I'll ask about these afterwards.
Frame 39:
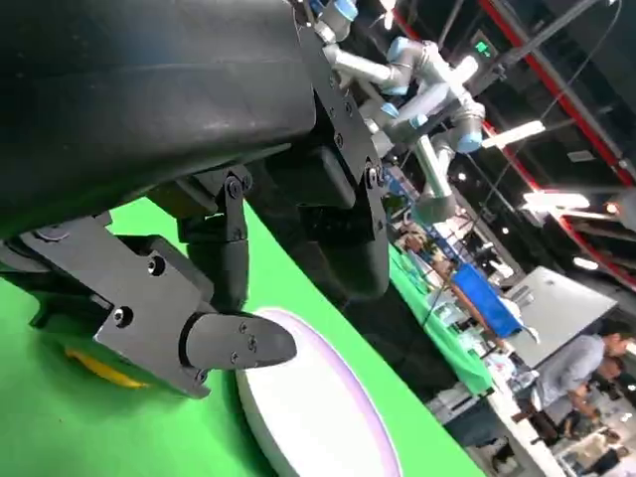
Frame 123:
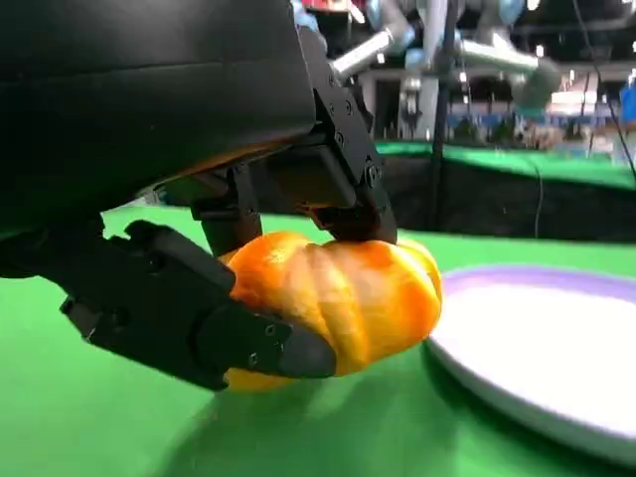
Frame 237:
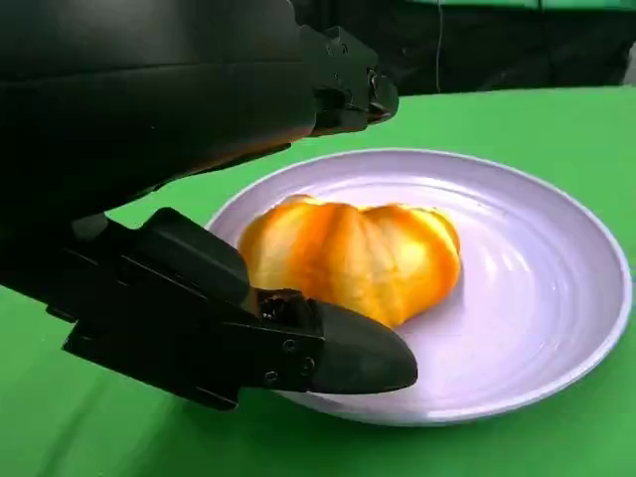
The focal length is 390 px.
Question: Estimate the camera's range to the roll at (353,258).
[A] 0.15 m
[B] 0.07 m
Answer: [A]

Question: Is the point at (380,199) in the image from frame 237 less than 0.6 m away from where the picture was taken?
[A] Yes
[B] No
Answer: [A]

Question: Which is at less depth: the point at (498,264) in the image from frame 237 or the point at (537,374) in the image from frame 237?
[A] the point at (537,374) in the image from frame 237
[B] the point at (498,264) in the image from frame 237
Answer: [A]

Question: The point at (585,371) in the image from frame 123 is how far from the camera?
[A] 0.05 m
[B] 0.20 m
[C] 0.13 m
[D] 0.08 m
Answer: [B]

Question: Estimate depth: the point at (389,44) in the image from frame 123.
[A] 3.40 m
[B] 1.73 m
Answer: [B]

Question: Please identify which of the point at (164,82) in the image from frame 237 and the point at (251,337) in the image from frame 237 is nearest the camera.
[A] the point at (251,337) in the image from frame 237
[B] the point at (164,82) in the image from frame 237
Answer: [B]

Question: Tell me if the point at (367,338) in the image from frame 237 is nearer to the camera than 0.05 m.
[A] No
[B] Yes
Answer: [A]

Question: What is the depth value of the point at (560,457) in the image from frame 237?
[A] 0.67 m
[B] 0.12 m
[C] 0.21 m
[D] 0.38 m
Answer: [B]

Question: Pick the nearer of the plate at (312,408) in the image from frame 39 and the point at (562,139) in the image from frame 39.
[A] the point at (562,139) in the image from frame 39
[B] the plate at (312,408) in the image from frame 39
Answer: [B]

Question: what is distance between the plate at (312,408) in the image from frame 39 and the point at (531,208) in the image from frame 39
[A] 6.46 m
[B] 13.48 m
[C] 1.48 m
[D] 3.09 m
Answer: [A]

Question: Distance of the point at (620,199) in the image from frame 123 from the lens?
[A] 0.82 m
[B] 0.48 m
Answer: [A]

